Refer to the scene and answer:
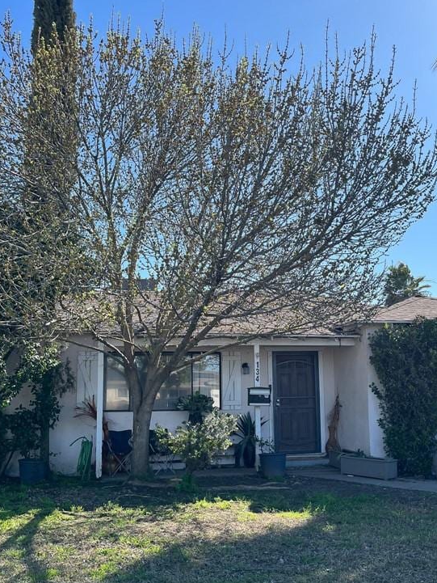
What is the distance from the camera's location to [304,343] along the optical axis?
1299cm

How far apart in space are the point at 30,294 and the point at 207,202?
2874 mm

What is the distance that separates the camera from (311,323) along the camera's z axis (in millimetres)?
9516

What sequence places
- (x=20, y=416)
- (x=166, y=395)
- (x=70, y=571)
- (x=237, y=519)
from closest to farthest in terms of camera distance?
1. (x=70, y=571)
2. (x=237, y=519)
3. (x=20, y=416)
4. (x=166, y=395)

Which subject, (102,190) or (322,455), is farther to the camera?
(322,455)

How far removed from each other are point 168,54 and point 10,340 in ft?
15.8

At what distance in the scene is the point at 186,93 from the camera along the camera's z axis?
8.56 metres

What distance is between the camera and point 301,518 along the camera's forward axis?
25.7 feet

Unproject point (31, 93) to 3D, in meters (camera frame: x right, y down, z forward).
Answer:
(-2.65, -2.81, 9.01)

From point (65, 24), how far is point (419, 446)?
1141 cm

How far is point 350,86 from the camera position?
8.66 meters

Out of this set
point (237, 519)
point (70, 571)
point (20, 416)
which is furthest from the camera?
point (20, 416)

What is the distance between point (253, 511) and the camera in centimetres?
842

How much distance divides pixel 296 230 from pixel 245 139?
141 centimetres

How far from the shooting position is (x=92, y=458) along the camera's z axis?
11.8 meters

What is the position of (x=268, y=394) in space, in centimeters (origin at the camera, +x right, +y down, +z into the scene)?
(97, 198, 1159)

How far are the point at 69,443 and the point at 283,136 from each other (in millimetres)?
7382

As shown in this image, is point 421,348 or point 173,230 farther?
point 421,348

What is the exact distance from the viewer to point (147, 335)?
34.0ft

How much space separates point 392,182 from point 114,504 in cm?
615

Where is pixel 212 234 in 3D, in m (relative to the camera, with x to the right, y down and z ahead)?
(-0.08, -0.77, 8.38)

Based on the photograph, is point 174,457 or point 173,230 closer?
point 173,230

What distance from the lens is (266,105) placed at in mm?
8519
